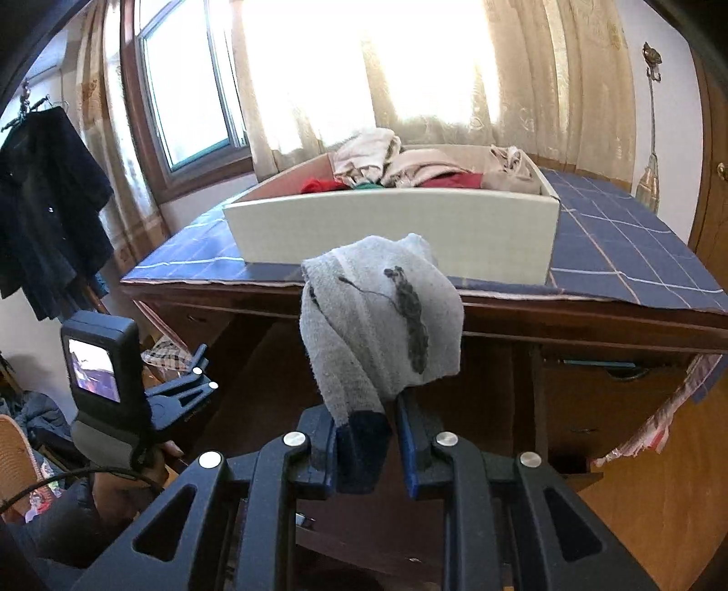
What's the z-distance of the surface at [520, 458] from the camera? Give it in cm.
about 6.4 centimeters
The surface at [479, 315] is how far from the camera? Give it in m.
about 0.234 meters
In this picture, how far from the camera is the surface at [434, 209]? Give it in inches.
about 8.3 inches
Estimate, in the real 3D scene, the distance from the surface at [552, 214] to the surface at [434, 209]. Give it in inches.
about 3.8 inches
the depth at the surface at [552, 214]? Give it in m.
about 0.171 meters
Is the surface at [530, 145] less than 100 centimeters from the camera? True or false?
true
